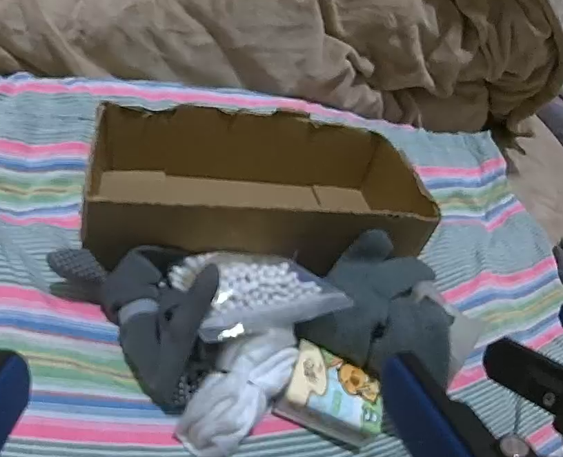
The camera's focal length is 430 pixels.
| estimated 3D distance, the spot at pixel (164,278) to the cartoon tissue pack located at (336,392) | 5 inches |
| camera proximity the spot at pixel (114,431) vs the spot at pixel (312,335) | The spot at pixel (114,431) |
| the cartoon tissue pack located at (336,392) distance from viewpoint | 9 inches |
